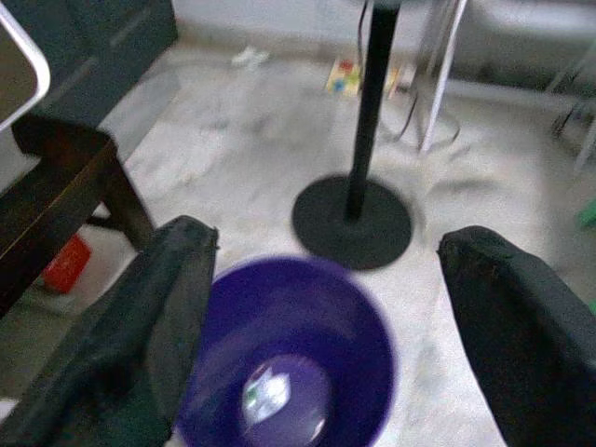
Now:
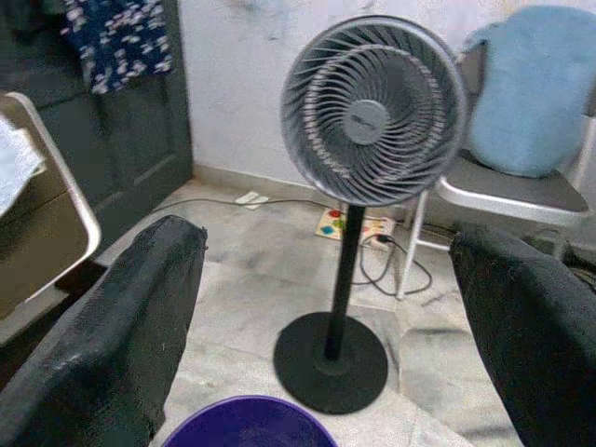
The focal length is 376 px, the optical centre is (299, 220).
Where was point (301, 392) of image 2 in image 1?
[323, 253]
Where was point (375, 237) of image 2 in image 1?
[396, 86]
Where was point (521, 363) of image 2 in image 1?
on the gripper
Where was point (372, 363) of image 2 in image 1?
[397, 220]
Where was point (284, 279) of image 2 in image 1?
[295, 142]
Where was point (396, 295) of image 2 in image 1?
[420, 148]
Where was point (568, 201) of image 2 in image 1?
out of view
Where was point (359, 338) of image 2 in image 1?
[382, 196]
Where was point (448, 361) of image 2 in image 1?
[477, 212]
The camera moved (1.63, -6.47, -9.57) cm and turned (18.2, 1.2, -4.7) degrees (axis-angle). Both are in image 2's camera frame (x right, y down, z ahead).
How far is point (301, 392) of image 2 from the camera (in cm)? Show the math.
Match in image 1: (323, 253)
Lens distortion: small
Without the rotation = (323, 253) rotated by (-18.2, -1.2, 4.7) degrees = (309, 383)
Shift in y = 383 − 392 = -9 px, too small to triangulate
Depth ≈ 87.1 cm
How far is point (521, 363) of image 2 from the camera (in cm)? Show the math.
Match in image 1: it moves with the camera, so can't triangulate
Depth ≈ 7.0 cm
